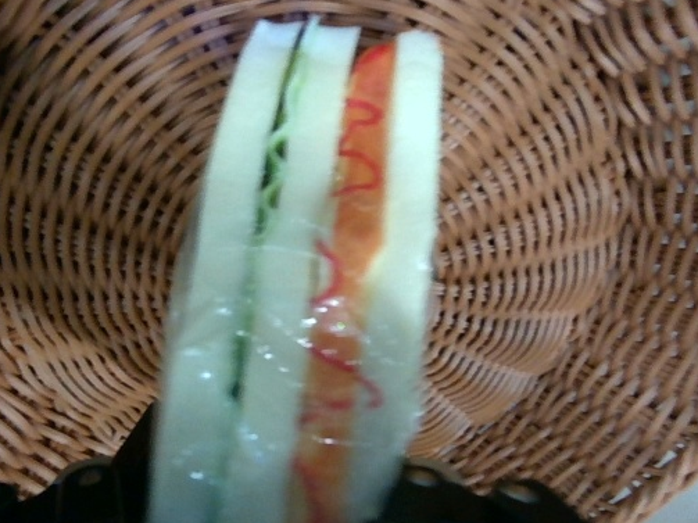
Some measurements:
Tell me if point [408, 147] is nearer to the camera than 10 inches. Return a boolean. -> true
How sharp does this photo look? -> Slightly blurry and soft
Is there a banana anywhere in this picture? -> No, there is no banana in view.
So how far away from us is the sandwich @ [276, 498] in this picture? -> roughly 4.0 inches
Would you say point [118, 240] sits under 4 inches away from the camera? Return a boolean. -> false
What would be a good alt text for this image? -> A plastic-wrapped white-bread sandwich with green and orange fillings in front of a brown woven basket.
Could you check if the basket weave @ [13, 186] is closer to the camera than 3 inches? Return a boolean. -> false
